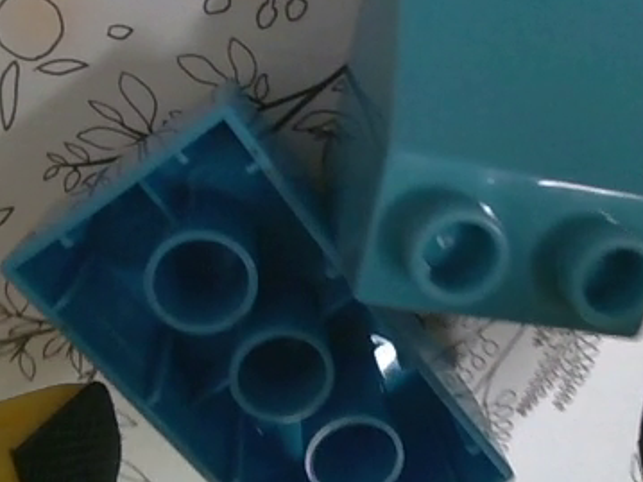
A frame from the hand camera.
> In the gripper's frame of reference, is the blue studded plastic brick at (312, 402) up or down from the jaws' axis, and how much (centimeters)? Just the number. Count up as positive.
0.6
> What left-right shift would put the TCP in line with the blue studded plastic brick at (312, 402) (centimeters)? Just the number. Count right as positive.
-0.8
